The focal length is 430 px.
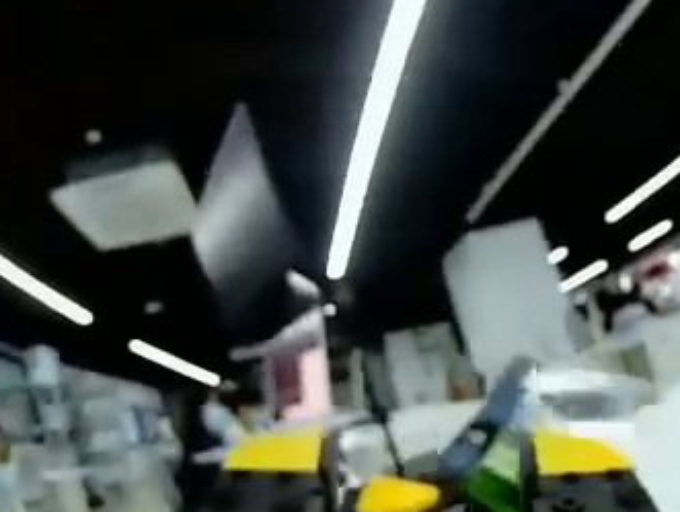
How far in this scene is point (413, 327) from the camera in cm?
521.1

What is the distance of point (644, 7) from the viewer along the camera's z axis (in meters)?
2.017

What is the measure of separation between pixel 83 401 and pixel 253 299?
4.145 m

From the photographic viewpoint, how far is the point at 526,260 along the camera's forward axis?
4.584 meters

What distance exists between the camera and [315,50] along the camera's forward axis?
234.9 centimetres

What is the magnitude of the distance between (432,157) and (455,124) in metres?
0.432

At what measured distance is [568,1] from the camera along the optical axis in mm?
2181

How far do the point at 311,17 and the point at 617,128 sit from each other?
3143 millimetres

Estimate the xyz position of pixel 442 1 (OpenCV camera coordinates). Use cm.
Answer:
(53.7, -149.5, 219.1)

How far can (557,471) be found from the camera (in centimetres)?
7.3

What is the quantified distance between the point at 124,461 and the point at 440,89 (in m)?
4.548

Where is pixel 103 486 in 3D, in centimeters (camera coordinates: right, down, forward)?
(-242.6, 218.7, 337.6)

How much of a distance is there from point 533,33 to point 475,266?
2778 mm

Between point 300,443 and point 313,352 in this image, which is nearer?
point 300,443

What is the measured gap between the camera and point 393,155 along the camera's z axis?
3583mm

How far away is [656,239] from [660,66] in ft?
7.446

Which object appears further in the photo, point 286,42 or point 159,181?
point 159,181

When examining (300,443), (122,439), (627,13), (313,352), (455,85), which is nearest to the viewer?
(300,443)

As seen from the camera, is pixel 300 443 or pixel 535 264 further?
pixel 535 264

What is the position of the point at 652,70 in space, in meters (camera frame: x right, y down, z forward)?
(2.513, -1.564, 2.691)

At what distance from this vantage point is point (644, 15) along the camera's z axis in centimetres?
213.8

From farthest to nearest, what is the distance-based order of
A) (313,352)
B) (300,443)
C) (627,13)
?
(627,13) > (313,352) > (300,443)

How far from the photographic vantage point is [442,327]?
5.110 m
